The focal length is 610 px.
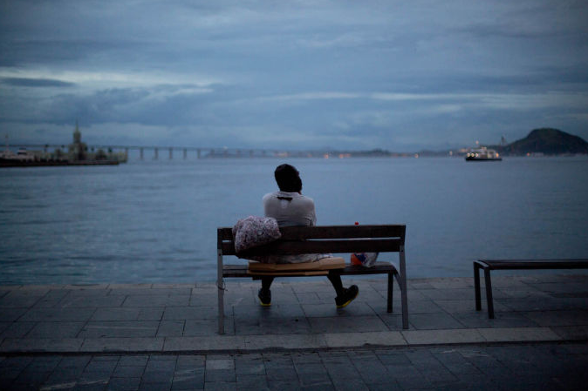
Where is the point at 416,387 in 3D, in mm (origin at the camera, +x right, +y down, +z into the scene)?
(905, 1424, 4491)

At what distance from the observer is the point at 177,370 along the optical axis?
16.1 feet

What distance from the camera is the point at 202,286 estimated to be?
25.4 feet

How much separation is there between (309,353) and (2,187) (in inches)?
2692

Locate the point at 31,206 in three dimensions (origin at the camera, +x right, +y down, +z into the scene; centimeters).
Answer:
(-1656, 72, 3843)

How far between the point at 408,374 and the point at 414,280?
3.35 meters

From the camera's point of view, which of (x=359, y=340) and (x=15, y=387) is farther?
(x=359, y=340)

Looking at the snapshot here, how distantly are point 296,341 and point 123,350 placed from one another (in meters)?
1.53

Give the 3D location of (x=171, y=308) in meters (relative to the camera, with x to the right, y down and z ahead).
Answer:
(-1.35, 1.25, 6.69)

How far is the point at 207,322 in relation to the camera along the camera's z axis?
6193mm

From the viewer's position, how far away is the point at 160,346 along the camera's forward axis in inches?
213

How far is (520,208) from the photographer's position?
37.1 metres

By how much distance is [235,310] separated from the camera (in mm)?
6716

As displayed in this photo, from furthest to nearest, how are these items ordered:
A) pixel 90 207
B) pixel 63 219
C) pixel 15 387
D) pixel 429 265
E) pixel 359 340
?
pixel 90 207 > pixel 63 219 > pixel 429 265 > pixel 359 340 > pixel 15 387

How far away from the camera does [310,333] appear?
580 centimetres

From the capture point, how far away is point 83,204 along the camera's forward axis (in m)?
41.1

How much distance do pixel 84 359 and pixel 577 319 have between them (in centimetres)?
480

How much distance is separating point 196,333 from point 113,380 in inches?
48.2

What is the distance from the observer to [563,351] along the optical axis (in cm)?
533

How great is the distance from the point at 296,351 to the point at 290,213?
4.90ft

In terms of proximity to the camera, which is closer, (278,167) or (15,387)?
(15,387)

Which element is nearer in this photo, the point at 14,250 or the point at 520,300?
the point at 520,300

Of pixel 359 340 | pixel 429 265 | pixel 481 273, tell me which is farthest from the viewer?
pixel 429 265
